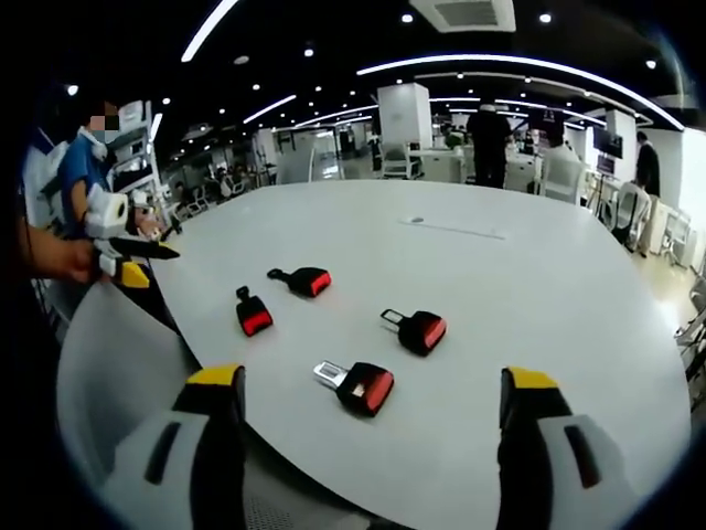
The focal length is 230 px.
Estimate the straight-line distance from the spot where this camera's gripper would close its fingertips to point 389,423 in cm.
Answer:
12.0

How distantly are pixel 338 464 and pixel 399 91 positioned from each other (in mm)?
5293

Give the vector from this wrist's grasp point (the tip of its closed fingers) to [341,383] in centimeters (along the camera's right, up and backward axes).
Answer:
(-2.7, -6.1, -9.9)

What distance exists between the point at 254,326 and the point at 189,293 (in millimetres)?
291

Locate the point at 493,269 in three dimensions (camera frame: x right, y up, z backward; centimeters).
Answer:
(25.3, -0.4, -40.1)

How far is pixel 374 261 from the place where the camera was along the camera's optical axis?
1.573ft

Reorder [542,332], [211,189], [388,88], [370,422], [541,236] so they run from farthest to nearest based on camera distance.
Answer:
[211,189] > [388,88] > [541,236] > [542,332] > [370,422]

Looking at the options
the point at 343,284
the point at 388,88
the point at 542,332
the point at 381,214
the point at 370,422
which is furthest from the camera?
the point at 388,88

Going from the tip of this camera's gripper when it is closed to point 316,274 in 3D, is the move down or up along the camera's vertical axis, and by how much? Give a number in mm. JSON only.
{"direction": "up", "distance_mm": 51}

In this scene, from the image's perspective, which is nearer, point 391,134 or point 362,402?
point 362,402

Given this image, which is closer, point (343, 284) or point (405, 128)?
point (343, 284)

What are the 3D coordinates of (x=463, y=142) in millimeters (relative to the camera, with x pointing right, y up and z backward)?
(1400, 1732, -2672)

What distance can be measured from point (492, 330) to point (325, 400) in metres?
0.23

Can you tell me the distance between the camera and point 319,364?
0.883ft

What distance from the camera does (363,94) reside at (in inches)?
186.20

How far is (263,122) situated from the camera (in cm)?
537.6

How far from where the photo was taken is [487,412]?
18.3 cm

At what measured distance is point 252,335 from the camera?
12.54 inches

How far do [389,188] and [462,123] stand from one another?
17.510 feet

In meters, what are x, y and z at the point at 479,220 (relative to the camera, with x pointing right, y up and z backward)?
(0.348, 0.143, -0.624)

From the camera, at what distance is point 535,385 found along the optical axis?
0.235ft

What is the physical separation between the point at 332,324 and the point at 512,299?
29.2 cm

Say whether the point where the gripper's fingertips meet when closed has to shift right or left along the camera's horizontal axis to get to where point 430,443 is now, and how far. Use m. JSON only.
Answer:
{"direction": "right", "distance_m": 0.061}

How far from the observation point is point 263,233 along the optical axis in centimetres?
72.2

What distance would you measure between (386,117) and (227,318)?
504.7 cm

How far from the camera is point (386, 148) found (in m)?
3.21

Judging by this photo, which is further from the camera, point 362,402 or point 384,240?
point 384,240
